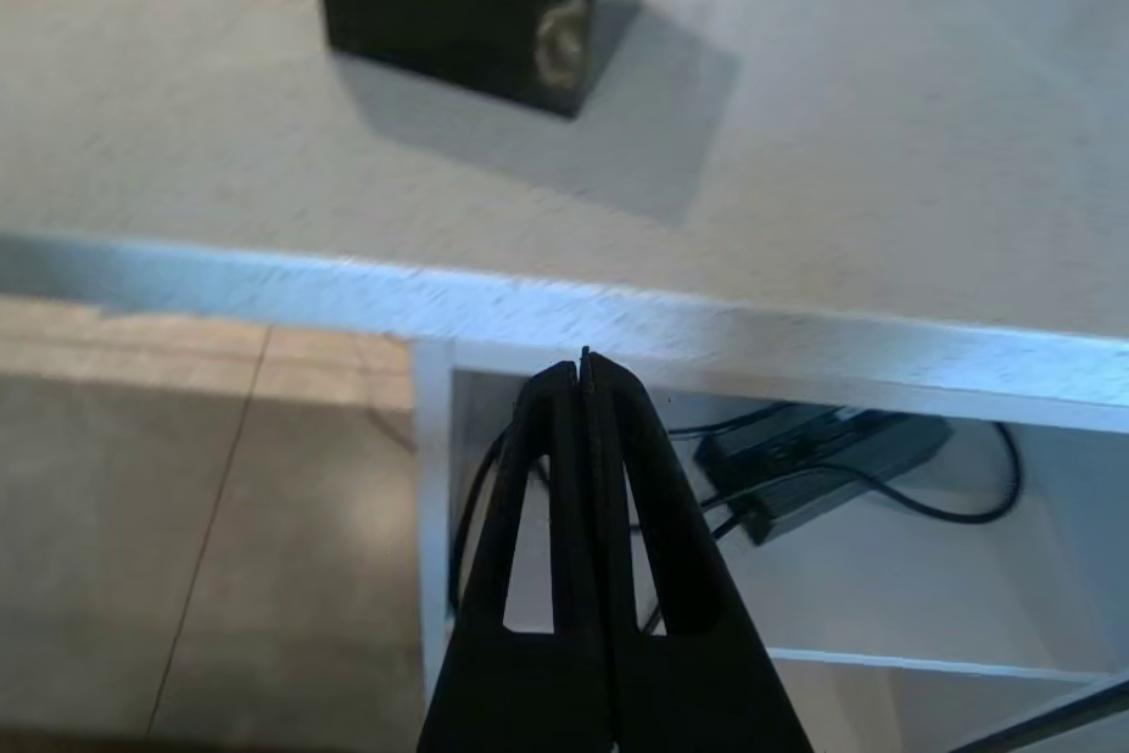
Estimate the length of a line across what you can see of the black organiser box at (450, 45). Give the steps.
True size ~ 14.0 cm
Edges: (330, 45), (619, 45)
Size in pixels = 619 - 330 = 289 px
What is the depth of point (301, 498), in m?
1.227
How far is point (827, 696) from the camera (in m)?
1.043
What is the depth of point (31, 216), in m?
0.297
